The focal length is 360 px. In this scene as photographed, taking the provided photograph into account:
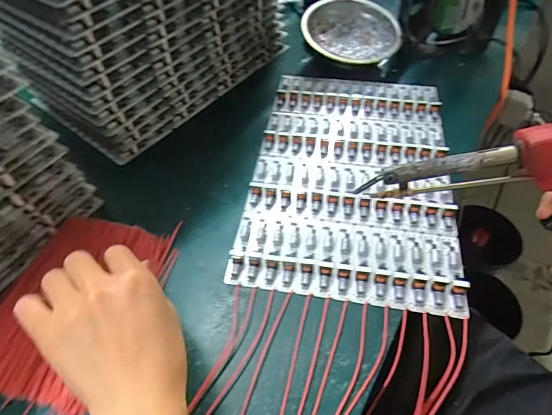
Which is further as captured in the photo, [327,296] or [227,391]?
[327,296]

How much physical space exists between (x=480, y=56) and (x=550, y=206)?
0.287 metres

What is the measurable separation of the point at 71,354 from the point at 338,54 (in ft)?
1.366

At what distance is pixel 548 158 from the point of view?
0.221 meters

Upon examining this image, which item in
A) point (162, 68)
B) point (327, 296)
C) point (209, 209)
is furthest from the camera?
point (162, 68)

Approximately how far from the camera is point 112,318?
20.7cm

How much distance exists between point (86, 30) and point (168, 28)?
9.2cm

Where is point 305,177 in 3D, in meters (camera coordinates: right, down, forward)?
(0.029, -0.030, 0.366)

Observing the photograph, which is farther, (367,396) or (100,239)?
(100,239)

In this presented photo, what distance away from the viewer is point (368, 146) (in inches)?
14.78

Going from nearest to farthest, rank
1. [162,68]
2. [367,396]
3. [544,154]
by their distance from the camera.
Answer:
[544,154] → [367,396] → [162,68]

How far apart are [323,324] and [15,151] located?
0.274m

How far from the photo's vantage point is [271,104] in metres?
0.443

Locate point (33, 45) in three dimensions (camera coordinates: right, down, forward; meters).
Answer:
(-0.236, -0.158, 0.353)

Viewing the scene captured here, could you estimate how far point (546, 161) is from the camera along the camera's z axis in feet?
0.730

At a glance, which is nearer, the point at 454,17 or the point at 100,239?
the point at 100,239

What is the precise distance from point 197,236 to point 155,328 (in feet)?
0.432

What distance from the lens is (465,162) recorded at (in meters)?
0.240

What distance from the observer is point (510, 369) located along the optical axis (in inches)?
16.22

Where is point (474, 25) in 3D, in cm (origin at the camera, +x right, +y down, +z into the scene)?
(23.6, -21.7, 43.3)

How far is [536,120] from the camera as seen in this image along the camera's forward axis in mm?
565

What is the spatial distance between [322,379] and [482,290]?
79.0 centimetres

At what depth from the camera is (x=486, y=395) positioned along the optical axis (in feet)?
1.239
